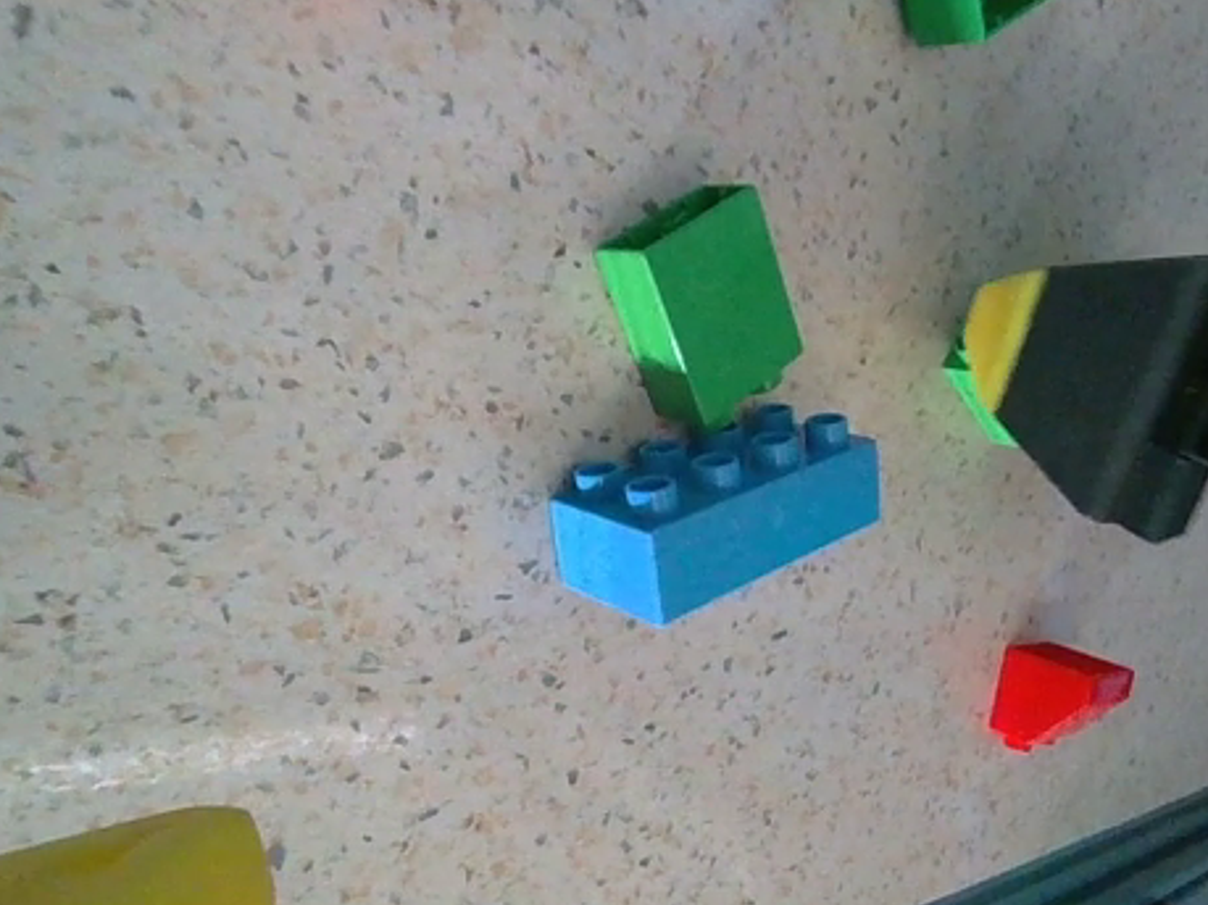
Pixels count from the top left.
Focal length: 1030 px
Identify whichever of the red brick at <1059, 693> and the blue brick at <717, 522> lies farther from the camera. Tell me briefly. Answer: That's the red brick.
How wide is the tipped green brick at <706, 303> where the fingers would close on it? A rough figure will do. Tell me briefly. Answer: Close to 3 cm.
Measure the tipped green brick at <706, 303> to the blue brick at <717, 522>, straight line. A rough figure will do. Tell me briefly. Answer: Roughly 4 cm in a straight line.
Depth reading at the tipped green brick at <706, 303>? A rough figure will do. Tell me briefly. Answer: I'd say 20 cm.
